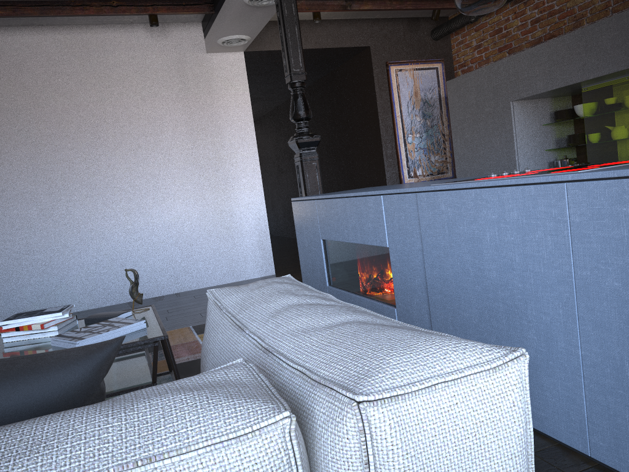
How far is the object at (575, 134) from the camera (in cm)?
486.2
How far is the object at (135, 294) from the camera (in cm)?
268.3
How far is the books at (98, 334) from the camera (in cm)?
225.4
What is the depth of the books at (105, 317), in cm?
259.2
